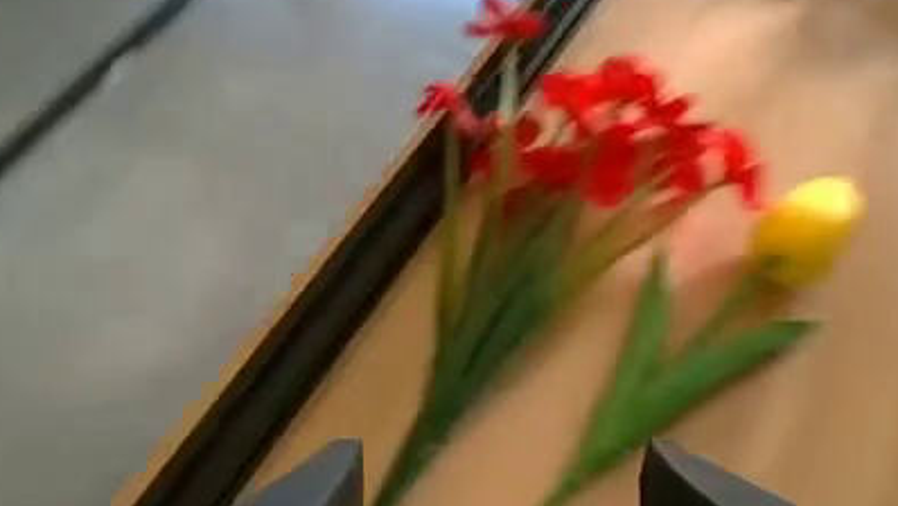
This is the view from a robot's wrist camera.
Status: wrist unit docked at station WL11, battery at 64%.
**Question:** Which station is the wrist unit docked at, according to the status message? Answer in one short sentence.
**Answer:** The wrist unit is docked at station WL11.

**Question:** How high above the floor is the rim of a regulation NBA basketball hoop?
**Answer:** 10 feet (about 3.05 m)

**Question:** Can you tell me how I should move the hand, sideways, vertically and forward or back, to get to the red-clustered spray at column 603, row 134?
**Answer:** 5.5cm right; 3.4cm up; 21.4cm forward

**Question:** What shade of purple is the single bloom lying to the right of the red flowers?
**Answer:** It's yellow, not purple.

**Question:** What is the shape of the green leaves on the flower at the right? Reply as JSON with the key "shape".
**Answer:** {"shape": "long and pointed"}

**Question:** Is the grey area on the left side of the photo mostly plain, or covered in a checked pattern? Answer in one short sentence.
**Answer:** It is mostly plain, with no checked pattern.

